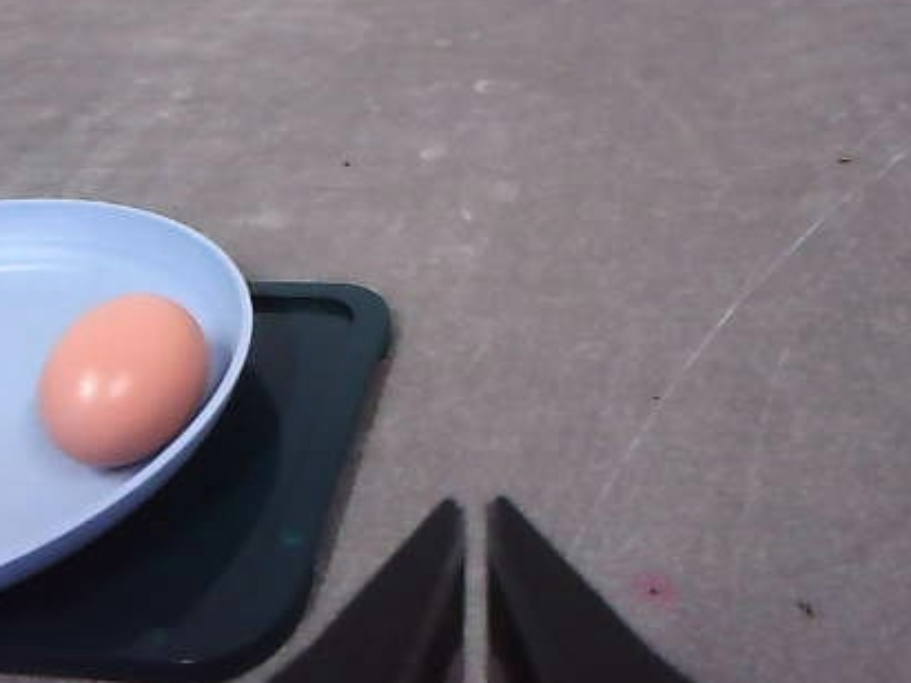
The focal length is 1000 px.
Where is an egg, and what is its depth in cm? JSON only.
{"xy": [125, 373], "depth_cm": 27.9}
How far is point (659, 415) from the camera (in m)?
0.313
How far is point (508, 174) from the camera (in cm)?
45.6
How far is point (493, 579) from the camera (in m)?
0.101
